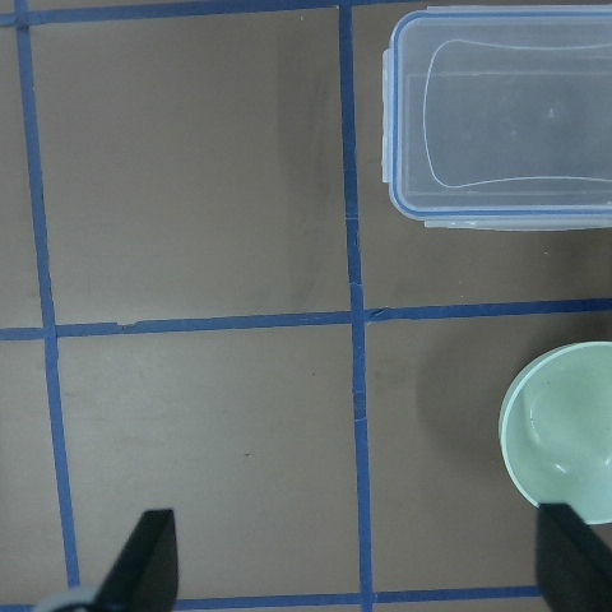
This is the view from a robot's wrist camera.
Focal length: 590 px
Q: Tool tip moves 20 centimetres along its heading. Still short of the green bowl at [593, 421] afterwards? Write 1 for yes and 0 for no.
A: 1
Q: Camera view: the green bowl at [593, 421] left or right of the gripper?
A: right
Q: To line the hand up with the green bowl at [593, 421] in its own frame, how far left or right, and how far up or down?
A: right by 21.3 centimetres, then down by 6.8 centimetres
